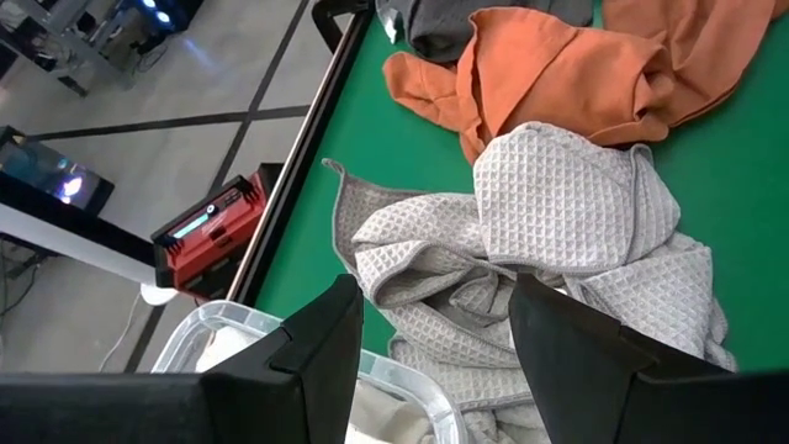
Should the gripper move to the right or to the left in order to pull away from the white cloth at x=568, y=215?
left
To reach the dark grey towel at x=437, y=25, does the white cloth at x=568, y=215 need to go left or right, judging by the image?
left
The white cloth at x=568, y=215 stays where it is. Does the dark grey towel at x=437, y=25 need to move up or down in the image to get there?
down
The dark grey towel at x=437, y=25 is the goal; which way does the white cloth at x=568, y=215 move relative to the camera: farther or closer?
farther
